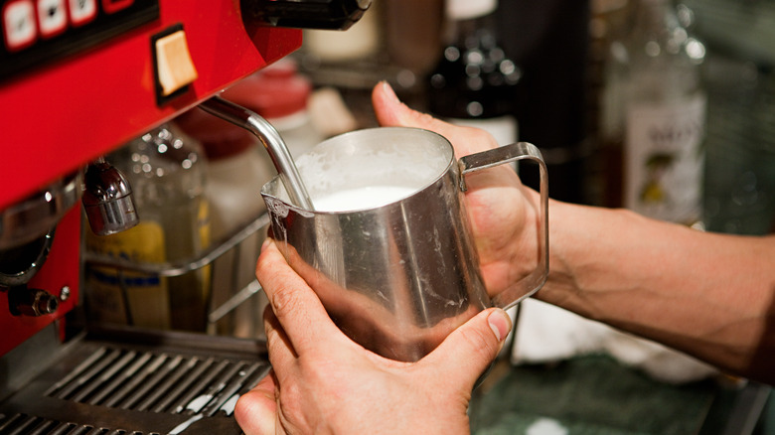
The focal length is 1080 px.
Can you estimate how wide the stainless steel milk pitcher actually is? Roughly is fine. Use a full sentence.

The physical width of the stainless steel milk pitcher comes out to 14 cm.

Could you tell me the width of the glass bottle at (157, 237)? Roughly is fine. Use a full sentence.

To grasp the glass bottle at (157, 237), the gripper must open about 8 cm.

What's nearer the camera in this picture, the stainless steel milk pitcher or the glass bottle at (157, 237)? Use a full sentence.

Of the stainless steel milk pitcher and the glass bottle at (157, 237), the camera is closer to the stainless steel milk pitcher.

